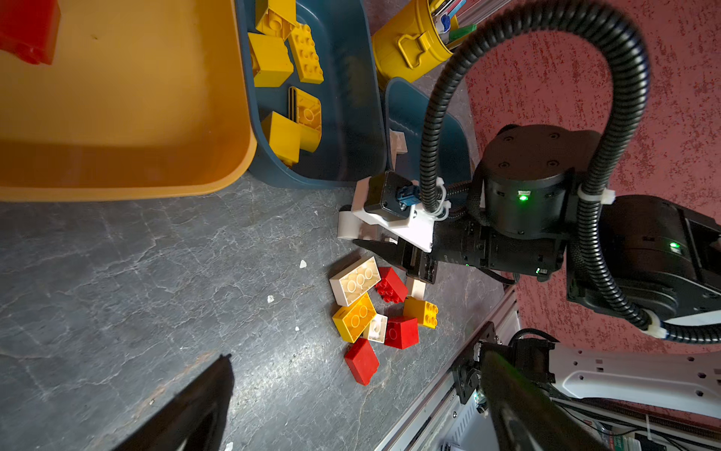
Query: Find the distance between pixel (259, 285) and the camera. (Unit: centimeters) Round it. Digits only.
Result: 25
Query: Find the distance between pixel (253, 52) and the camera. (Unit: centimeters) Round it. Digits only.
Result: 24
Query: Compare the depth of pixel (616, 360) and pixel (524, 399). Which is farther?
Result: pixel (616, 360)
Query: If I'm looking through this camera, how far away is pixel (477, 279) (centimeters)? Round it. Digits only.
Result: 60
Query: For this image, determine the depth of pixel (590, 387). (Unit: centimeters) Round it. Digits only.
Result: 36
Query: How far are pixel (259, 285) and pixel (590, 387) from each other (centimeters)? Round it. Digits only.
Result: 47
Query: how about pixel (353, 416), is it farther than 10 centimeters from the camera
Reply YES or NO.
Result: YES.
